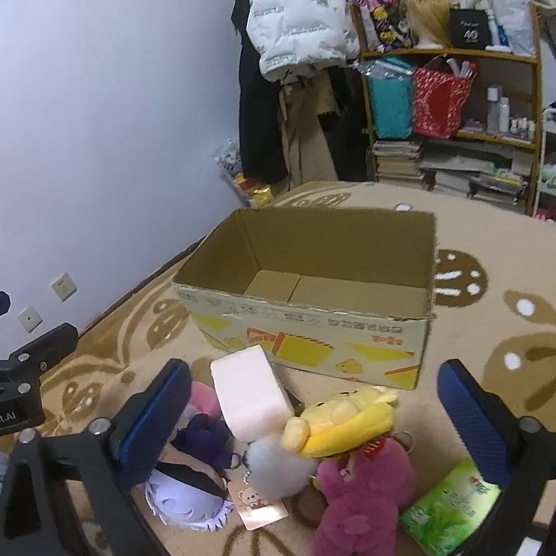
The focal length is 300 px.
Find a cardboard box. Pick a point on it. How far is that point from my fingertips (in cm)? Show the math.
Where the fingertips would meet: at (317, 358), depth ≈ 12.9 cm
Cardboard box: at (333, 289), depth ≈ 39.2 cm
Forward = object depth − fingertip depth = 39.2 − 12.9 = 26.3 cm
Right of the fingertips ≈ 2.3 cm
Down from the fingertips ≈ -1.8 cm
Distance = √(forward² + right² + down²) = √(26.3² + 2.3² + (-1.8)²) = 26.5 cm
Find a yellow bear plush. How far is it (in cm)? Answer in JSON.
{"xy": [335, 426], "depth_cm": 18.8}
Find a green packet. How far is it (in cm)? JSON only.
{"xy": [441, 519], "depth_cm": 15.1}
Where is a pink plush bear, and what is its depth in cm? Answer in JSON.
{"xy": [365, 492], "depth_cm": 17.2}
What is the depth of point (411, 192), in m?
0.599
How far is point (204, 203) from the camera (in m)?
1.311
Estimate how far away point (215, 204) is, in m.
1.358
